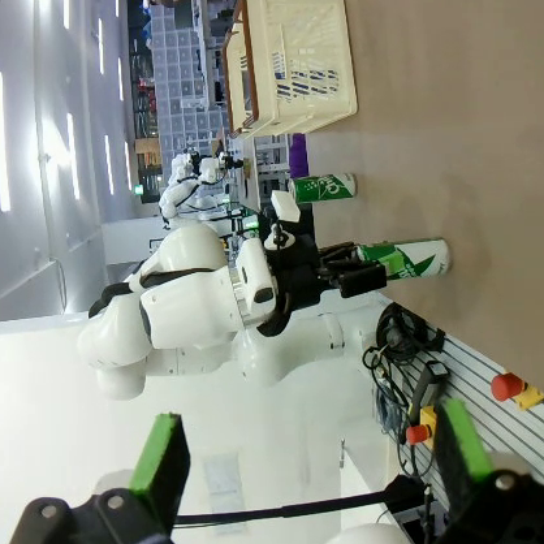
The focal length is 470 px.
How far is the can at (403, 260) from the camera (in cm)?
64.5
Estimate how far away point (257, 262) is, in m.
0.552
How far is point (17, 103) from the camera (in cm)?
325.0
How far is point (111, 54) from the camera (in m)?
6.017
